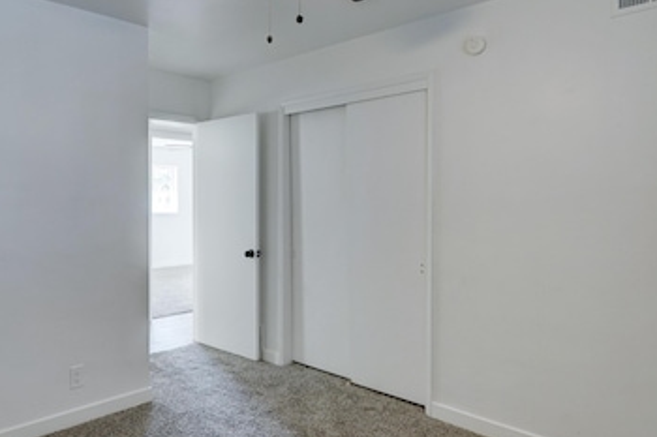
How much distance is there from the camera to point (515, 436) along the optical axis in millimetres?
2909

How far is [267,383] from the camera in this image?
3622mm

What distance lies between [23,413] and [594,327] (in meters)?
3.03

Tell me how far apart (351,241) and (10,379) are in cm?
229

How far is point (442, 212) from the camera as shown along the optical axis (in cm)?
314

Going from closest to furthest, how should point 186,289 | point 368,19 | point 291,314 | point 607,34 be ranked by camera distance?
point 607,34
point 368,19
point 291,314
point 186,289

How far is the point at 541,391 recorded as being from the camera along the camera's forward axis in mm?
2833

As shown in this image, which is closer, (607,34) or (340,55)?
(607,34)

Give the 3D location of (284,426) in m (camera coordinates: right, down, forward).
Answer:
(-0.28, 1.22, 2.96)

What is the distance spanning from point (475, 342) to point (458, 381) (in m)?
0.27

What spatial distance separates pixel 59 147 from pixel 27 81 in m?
0.40

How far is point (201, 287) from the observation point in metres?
4.49

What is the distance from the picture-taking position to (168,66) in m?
4.00

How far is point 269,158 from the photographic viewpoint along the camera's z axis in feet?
13.4

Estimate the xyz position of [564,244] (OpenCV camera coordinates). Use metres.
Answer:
(1.17, 0.13, 2.74)

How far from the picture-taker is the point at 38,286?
2.64 metres

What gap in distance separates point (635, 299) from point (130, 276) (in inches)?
108

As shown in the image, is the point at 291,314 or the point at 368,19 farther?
the point at 291,314

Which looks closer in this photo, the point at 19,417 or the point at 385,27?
the point at 19,417

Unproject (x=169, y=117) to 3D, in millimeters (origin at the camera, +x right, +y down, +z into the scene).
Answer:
(-1406, -892, 4183)

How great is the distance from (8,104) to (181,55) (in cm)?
149

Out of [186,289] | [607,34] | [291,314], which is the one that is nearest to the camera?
[607,34]

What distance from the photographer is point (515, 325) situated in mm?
2902
